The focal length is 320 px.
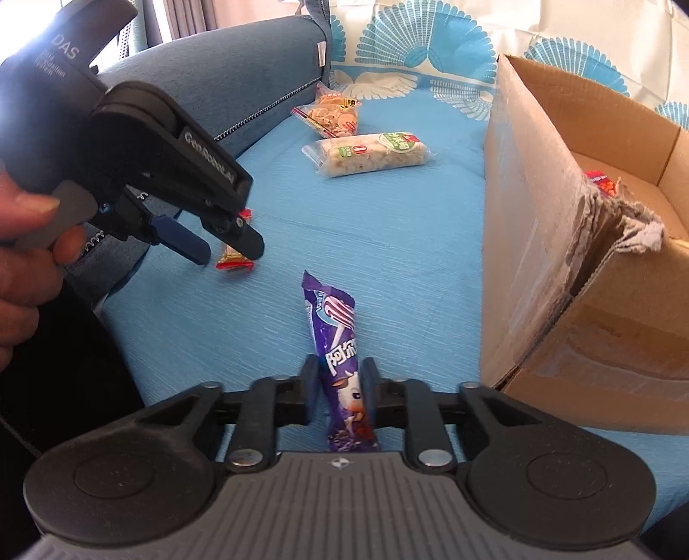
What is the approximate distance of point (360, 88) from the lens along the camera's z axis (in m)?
0.523

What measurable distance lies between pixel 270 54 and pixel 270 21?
0.449 feet

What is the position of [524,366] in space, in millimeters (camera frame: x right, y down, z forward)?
(81, 34, 122)

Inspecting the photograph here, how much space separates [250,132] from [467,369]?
0.385m

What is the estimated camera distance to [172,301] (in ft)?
0.712

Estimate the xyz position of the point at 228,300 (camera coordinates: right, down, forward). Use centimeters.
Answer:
(-7.8, 0.8, 21.6)

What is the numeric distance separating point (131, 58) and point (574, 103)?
51.7 cm

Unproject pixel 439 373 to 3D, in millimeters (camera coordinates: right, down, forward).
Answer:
(57, 49, 176)

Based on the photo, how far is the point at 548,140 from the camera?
9.8 centimetres

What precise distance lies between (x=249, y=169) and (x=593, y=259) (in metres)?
0.352

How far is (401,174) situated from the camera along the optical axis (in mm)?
312

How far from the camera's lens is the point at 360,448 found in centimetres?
10.8

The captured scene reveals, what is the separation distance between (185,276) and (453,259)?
209 mm

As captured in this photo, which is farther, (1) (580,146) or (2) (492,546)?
(1) (580,146)

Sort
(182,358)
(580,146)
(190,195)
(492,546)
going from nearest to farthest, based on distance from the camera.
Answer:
(492,546) → (190,195) → (182,358) → (580,146)

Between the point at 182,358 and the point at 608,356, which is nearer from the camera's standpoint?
the point at 608,356

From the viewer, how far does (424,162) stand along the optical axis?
1.062 ft

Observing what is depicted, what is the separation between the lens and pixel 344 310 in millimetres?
143

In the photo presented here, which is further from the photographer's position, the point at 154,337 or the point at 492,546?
the point at 154,337

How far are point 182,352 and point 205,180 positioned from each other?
0.117m

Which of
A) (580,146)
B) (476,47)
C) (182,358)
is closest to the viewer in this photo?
(182,358)

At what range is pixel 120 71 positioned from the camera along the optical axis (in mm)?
211

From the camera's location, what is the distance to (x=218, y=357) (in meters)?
0.187
